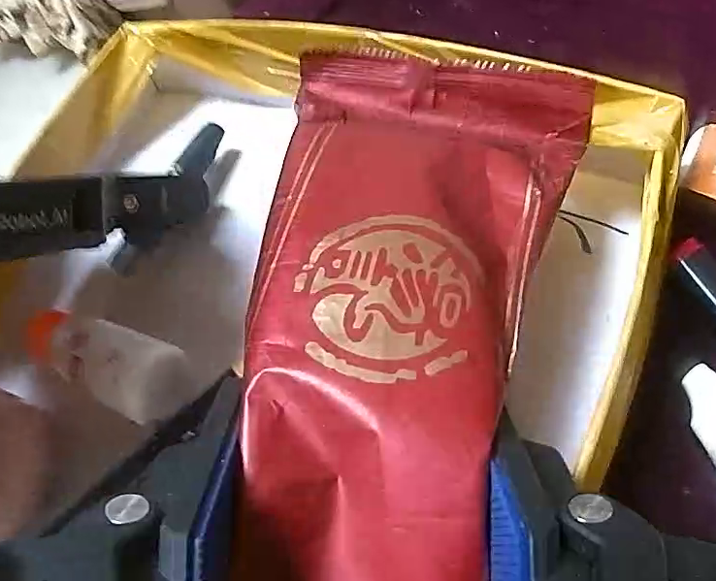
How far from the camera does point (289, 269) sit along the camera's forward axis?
0.118 meters

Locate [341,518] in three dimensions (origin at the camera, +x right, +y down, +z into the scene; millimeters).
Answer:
(-3, 40, 100)

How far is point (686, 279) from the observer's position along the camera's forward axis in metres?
0.146

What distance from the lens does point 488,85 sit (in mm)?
131

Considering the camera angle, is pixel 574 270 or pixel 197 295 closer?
pixel 574 270

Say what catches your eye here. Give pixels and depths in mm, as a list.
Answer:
- red foil snack pouch (396, 343): 110 mm

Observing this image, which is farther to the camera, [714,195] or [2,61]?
[2,61]

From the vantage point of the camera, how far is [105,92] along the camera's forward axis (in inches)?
8.35

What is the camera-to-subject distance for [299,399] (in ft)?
0.352

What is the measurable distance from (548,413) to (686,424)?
0.039m

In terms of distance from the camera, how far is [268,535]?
10.0 cm

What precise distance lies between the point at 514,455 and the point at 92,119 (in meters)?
0.197

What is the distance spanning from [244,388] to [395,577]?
1.75 inches

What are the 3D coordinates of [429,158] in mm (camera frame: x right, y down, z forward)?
(16, -29, 127)

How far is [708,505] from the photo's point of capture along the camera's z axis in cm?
12.7

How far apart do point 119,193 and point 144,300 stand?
4.1 cm

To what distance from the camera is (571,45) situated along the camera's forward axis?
207 mm
